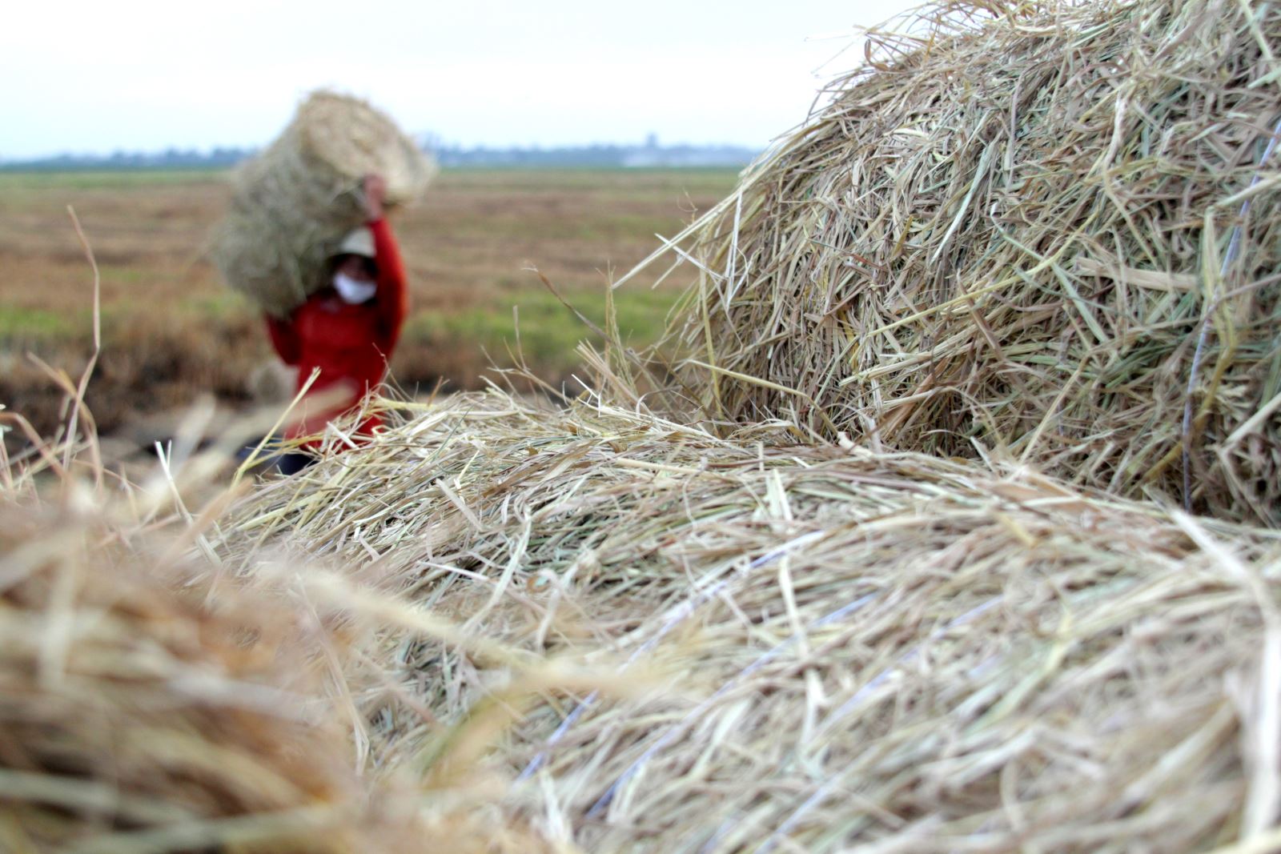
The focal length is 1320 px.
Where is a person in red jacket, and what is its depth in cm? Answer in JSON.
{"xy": [346, 326], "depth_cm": 443.5}
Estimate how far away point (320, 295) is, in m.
4.521
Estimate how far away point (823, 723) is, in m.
2.090
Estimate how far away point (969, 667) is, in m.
2.089
